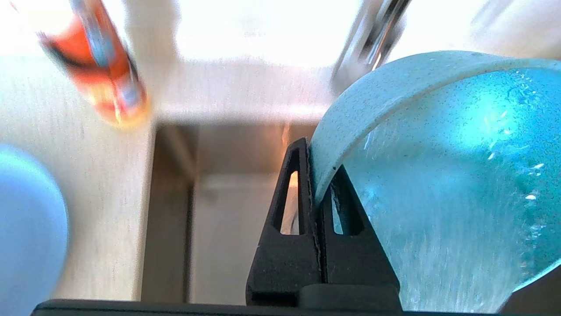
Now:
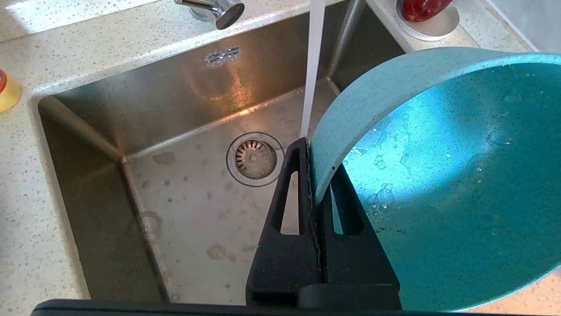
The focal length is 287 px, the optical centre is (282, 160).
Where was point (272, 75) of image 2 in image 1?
hidden
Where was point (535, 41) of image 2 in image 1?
out of view
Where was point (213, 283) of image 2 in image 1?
out of view
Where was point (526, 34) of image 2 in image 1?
out of view
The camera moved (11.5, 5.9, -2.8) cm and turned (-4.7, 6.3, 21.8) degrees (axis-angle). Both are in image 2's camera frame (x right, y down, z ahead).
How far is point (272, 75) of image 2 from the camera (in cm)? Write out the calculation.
In image 1: hidden, so can't triangulate
Estimated depth ≈ 54.0 cm
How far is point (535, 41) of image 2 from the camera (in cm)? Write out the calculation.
In image 1: out of view, so can't triangulate
Estimated depth ≈ 41.7 cm
